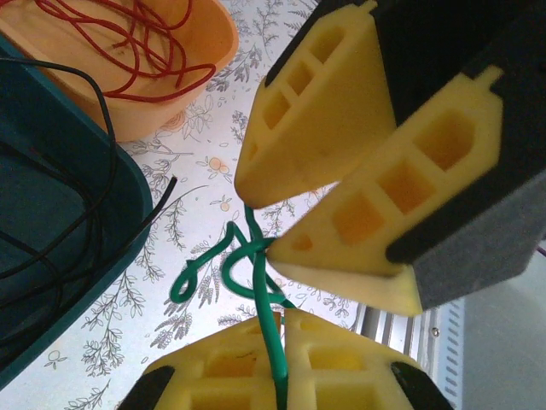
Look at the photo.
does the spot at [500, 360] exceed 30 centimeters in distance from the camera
yes
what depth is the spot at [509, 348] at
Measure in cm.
roughly 42.3 centimeters
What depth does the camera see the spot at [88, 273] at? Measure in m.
roughly 0.185 meters
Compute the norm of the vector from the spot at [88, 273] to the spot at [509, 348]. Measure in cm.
roughly 49.3 centimeters
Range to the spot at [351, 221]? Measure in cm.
roughly 7.1 centimeters
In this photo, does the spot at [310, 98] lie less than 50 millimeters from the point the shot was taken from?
no
